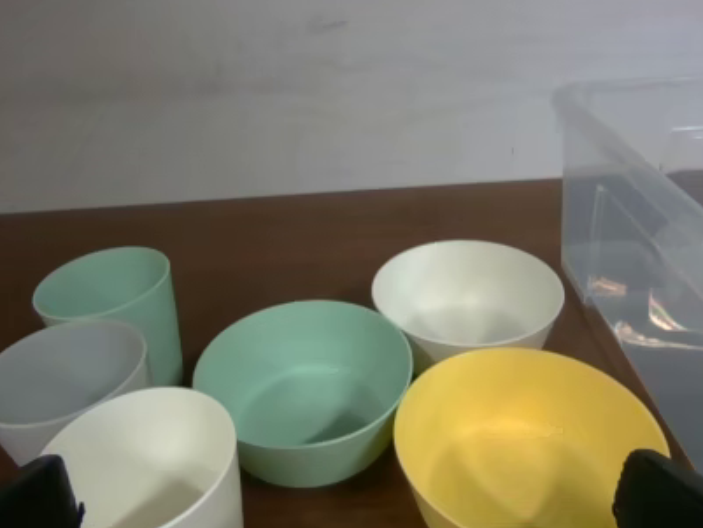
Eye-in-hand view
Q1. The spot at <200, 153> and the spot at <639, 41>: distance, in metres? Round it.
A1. roughly 0.45 metres

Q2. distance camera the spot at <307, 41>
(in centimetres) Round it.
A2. roughly 55 centimetres

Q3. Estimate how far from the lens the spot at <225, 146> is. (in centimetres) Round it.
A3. roughly 61 centimetres

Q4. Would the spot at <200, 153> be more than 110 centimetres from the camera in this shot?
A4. no

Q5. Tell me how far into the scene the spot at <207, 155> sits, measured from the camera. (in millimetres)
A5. roughly 612 millimetres

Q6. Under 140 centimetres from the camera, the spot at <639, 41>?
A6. yes

